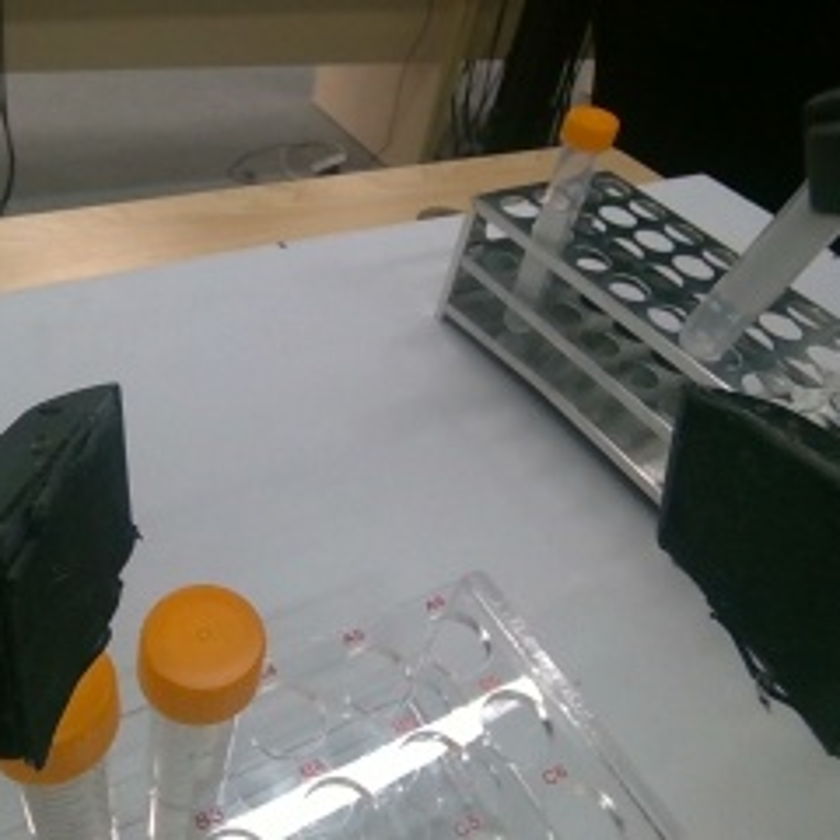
Would you say the orange cap at (201, 645) is wider than 3cm? Answer yes or no. -> no
